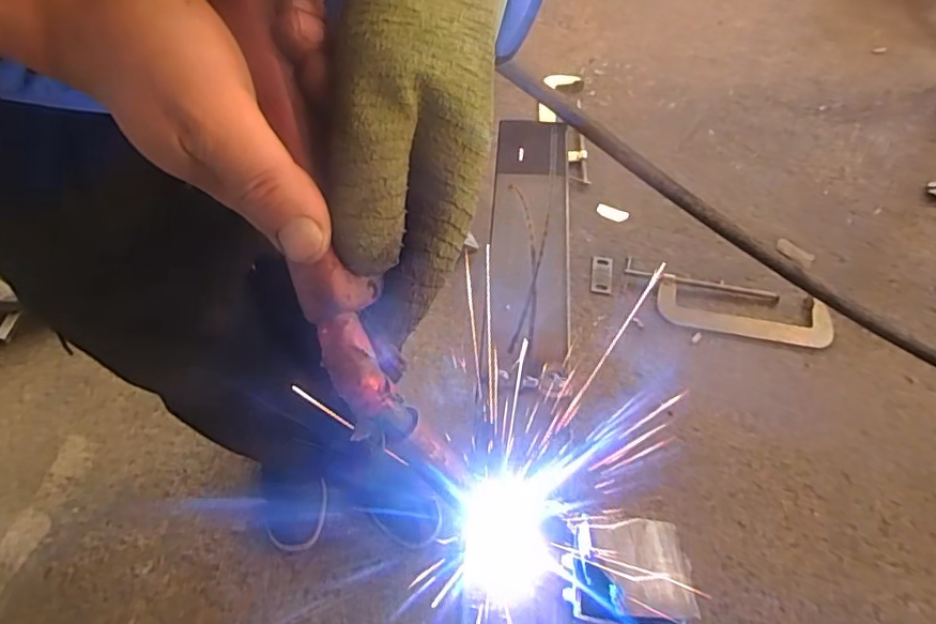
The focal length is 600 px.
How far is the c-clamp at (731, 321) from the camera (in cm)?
119.9
